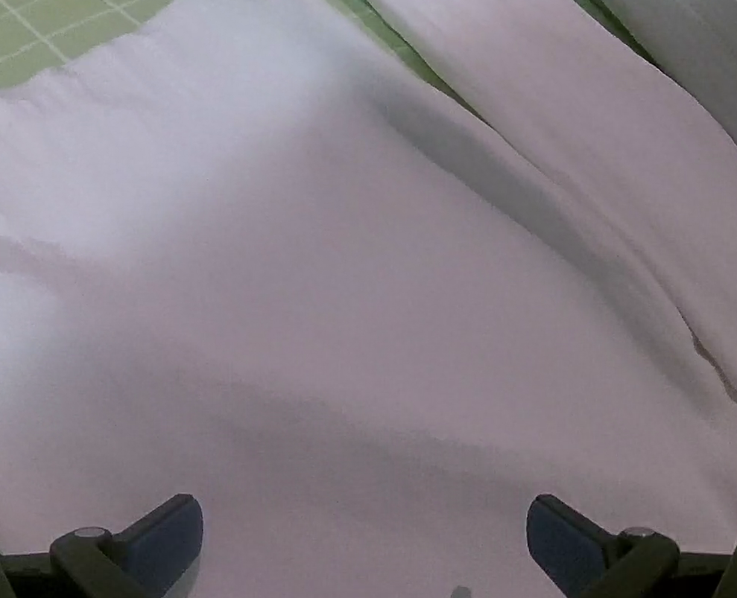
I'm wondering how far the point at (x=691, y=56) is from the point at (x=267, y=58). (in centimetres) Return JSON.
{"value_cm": 41.4}
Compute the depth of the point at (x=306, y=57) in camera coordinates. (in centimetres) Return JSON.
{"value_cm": 29.1}
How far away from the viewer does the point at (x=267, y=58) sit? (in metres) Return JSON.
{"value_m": 0.279}
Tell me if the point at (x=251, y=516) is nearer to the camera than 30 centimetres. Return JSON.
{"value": true}
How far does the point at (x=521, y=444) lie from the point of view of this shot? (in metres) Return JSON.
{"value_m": 0.225}
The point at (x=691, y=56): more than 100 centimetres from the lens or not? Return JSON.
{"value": false}
